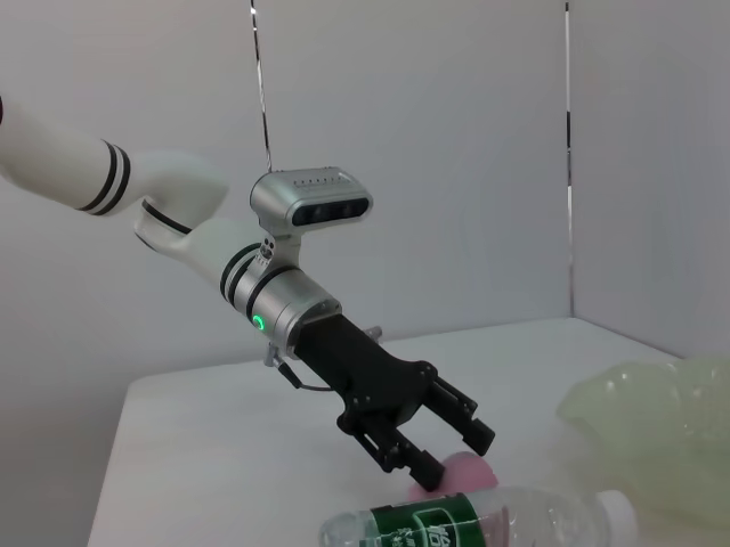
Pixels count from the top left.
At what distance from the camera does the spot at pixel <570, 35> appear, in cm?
89.6 cm
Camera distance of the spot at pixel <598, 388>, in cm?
55.5 cm
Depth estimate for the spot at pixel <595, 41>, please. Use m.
0.849 m
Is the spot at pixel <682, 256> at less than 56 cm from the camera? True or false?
False
